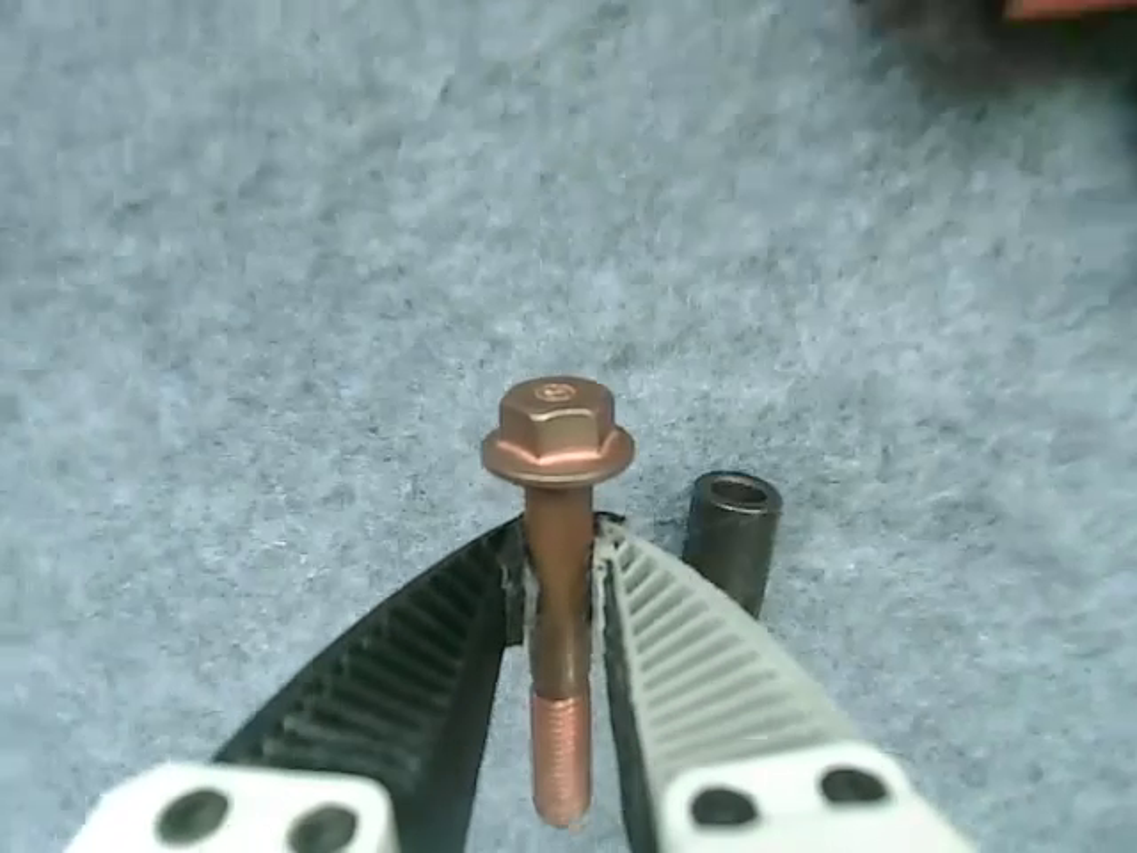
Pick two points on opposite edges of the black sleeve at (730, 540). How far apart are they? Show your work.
Physical size ≈ 1.7 cm
Endpoints: (685, 532), (773, 549)
Apparent size = √((773 − 685)² + (549 − 532)²) = 90 px
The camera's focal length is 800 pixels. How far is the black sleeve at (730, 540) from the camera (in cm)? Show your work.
Depth = focal length × physical size ÷ apparent size = 800 × 1.7 ÷ 90 = 15.1 cm
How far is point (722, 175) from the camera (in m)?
0.146
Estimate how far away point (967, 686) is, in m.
0.177
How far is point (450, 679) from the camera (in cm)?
9.6
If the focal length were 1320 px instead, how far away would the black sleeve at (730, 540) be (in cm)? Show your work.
Depth = focal length × physical size ÷ apparent size = 1320 × 1.7 ÷ 90 = 24.9 cm
